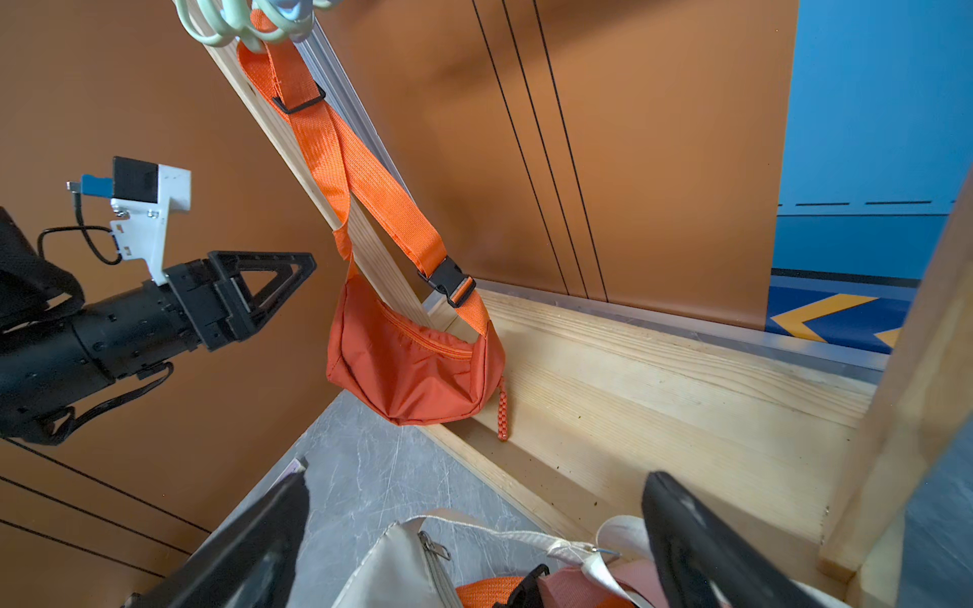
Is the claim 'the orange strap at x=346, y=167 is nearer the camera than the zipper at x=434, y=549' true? No
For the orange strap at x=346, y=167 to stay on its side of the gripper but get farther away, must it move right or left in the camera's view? Left
